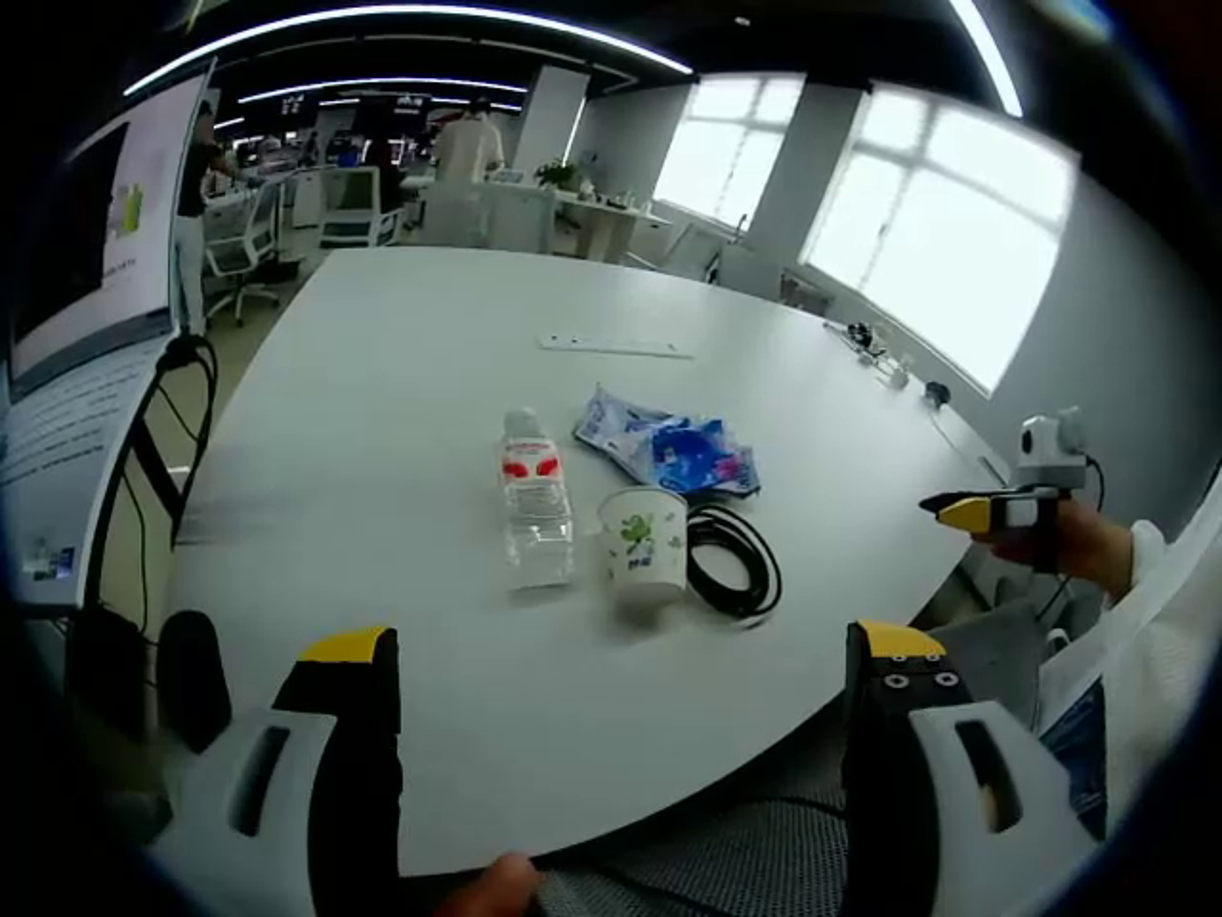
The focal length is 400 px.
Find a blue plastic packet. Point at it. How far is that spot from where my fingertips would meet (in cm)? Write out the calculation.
Where the fingertips would meet: at (615, 610), depth ≈ 12.4 cm
Blue plastic packet: at (680, 453), depth ≈ 43.0 cm
Forward = object depth - fingertip depth = 43.0 - 12.4 = 30.6 cm
Right of the fingertips ≈ 6.4 cm
Down from the fingertips ≈ -5.2 cm
Distance = sqrt(forward^2 + right^2 + down^2) = sqrt(30.6^2 + 6.4^2 + (-5.2)^2) = 31.7 cm
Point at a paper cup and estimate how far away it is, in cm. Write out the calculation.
Pixel: (642, 520)
Edge pixels: (642, 488), (642, 608)
Apparent span = 608 - 488 = 120 px
Physical span ≈ 9.2 cm
Depth = focal length * physical span / apparent span = 400 * 9.2 / 120 = 30.7 cm
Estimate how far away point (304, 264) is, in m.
1.901
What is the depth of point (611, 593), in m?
0.306
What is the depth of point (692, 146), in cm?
346.5
